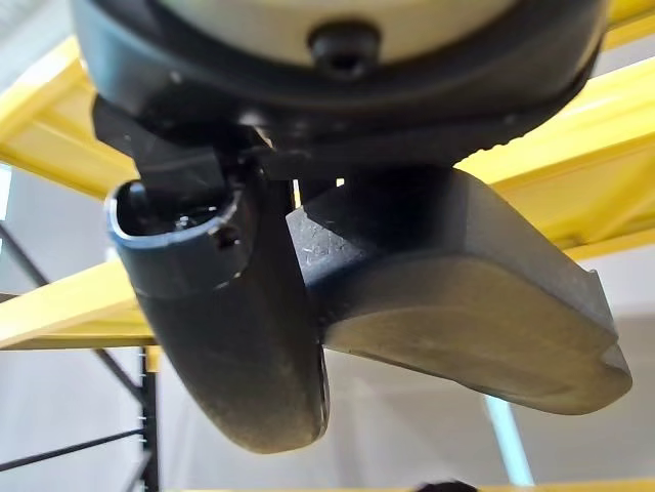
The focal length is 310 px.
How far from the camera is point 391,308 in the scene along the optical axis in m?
0.087

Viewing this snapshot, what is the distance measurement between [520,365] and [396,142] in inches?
4.31

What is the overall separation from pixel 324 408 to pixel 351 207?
6.3 cm

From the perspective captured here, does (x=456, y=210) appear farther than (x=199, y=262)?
Yes

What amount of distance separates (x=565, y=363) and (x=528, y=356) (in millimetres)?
23

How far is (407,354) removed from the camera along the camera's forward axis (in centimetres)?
10.4

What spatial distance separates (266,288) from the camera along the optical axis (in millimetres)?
60

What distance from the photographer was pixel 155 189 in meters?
0.053

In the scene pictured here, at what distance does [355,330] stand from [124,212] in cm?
6.4

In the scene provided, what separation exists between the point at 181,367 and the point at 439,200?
7.9 centimetres

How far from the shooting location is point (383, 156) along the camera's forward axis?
0.204 feet

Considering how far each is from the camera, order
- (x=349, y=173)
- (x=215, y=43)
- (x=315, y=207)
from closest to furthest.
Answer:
(x=215, y=43), (x=349, y=173), (x=315, y=207)

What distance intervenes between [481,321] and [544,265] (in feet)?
0.096

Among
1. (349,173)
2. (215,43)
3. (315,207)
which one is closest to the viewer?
(215,43)

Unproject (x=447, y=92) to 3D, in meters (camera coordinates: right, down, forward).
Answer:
(0.019, -0.026, 0.049)

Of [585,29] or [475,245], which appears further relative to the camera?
[475,245]

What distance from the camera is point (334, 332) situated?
3.56 inches

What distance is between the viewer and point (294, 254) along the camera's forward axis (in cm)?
7.3

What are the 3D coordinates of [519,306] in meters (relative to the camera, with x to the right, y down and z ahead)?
(0.060, 0.016, 0.097)

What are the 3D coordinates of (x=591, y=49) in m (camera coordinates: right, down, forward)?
(0.044, -0.034, 0.051)

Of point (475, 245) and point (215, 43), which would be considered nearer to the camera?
point (215, 43)

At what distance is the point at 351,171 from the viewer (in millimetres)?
66

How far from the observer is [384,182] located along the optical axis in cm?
9.8
